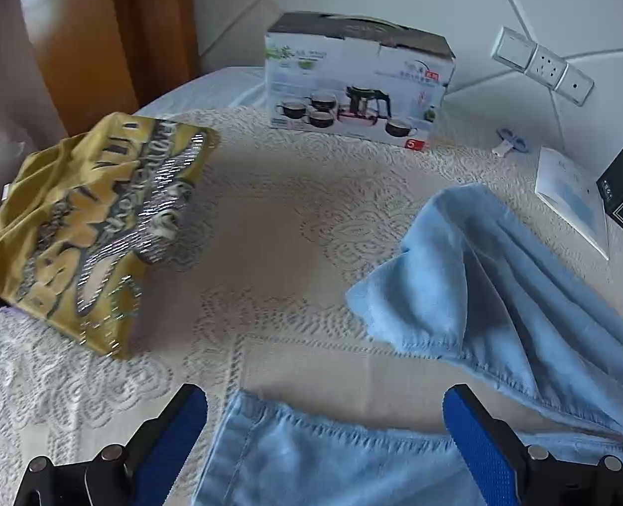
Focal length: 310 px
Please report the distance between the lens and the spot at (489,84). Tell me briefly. 44.7 centimetres or so.
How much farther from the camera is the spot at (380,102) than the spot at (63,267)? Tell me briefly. 12.4 centimetres farther.
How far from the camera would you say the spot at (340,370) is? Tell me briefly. It's roughly 20.5 centimetres from the lens.
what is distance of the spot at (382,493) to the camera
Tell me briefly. It's roughly 15.6 centimetres from the lens.
